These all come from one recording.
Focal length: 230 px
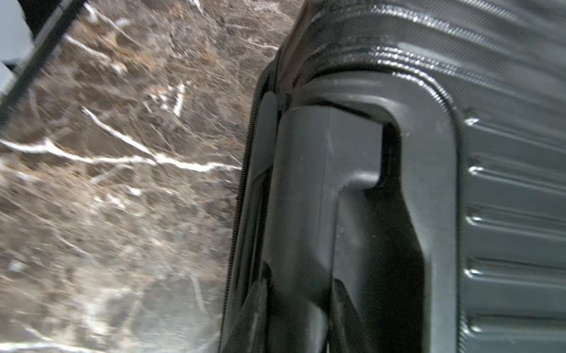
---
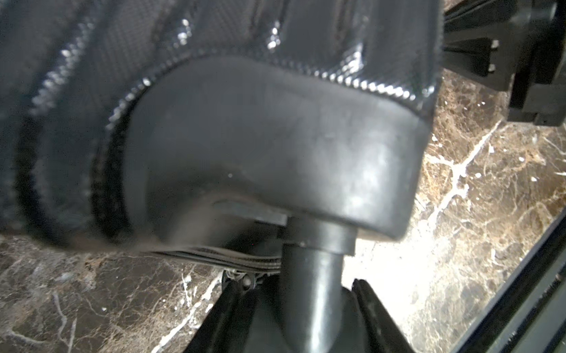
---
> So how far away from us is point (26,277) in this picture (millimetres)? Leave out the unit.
247
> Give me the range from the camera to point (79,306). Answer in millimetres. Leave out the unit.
243
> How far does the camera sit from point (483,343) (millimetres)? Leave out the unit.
244
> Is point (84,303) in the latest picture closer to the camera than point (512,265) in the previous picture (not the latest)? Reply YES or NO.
NO
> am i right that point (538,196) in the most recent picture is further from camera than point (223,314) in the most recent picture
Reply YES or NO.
YES
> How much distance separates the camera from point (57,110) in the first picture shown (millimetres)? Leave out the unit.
243
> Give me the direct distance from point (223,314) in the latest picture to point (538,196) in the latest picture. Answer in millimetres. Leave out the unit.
399
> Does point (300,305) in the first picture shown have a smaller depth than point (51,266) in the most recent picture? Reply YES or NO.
YES
